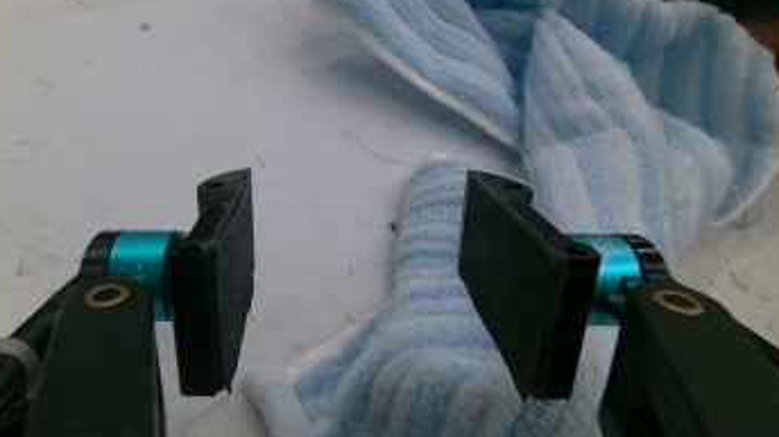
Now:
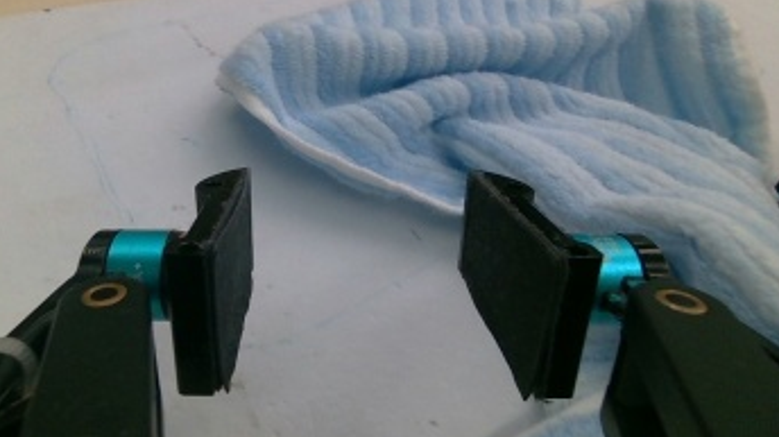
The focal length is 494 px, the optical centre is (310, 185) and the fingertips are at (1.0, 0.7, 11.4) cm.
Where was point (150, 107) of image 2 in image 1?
[7, 52]
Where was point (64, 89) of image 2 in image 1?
out of view
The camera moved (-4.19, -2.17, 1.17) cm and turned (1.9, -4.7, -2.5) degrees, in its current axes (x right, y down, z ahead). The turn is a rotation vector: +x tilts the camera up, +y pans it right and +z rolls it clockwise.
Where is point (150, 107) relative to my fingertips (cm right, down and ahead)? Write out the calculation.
Match in image 1: (7, 52)
Lens distortion: small
Corrected for the turn = (7, 52) rotated by (-1.9, 4.7, 2.5) degrees = (68, 63)
Shift in x = 68 - 150 = -82 px
Pixels from centre = 68 - 310 = -242 px
Depth = (focal length * move right - pixels from centre * move ahead) / shift = (494 * (-4.19) - (-242) * 1.17) / (-82) = (-2069.86 - (-283.14)) / (-82) = -1786.72 / (-82) = 21.8 cm
Right of the camera = (x - centre x) * depth / focal length = (150 - 310) * 21.8 / 494 = -7.1 cm
Down from the camera = (y - centre y) * depth / focal length = (107 - 185) * 21.8 / 494 = -3.4 cm
Offset = (right, down, depth) - fingertips = (-7.1, -3.4, 21.8) - (1.0, 0.7, 11.4) = (-8.1, -4.1, 10.4) cm
Between the fingers? no
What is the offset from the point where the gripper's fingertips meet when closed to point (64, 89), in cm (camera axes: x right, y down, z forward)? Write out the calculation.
Match in image 1: out of view, so can't triangulate
Depth ≈ 20.9 cm
Right of the camera = (x - centre x) * depth / focal length = (64 - 310) * 20.9 / 494 = -10.4 cm
Down from the camera = (y - centre y) * depth / focal length = (89 - 185) * 20.9 / 494 = -4.1 cm
Offset = (right, down, depth) - fingertips = (-10.4, -4.1, 20.9) - (1.0, 0.7, 11.4) = (-11.4, -4.8, 9.5) cm
Between the fingers? no
